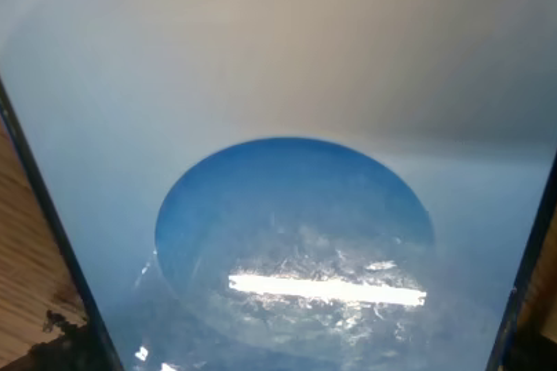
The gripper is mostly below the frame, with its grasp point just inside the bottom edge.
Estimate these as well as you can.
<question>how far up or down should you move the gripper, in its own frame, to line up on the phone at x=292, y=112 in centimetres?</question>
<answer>5 up</answer>
